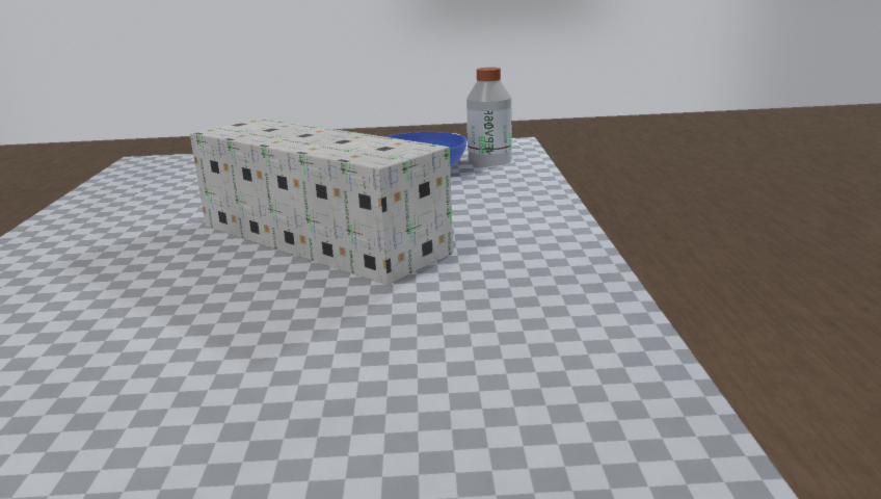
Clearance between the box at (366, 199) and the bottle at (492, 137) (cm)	25.1 centimetres
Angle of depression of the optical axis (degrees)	21 degrees
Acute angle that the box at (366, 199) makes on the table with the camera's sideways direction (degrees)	40 degrees
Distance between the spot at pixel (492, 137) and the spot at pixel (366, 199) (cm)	36.8 centimetres
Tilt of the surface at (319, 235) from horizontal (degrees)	90 degrees
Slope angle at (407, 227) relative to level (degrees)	90 degrees
